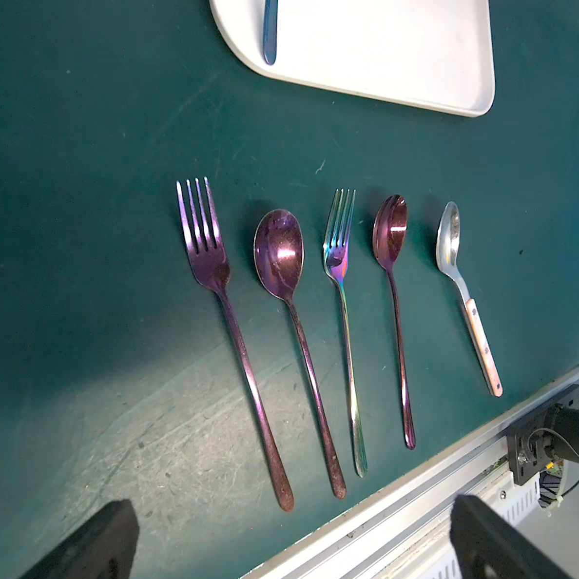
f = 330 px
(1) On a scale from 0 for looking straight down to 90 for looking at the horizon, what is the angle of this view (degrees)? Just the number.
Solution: 30
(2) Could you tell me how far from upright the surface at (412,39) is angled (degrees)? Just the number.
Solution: 90
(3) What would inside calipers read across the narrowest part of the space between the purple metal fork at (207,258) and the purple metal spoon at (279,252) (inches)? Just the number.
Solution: 0.6
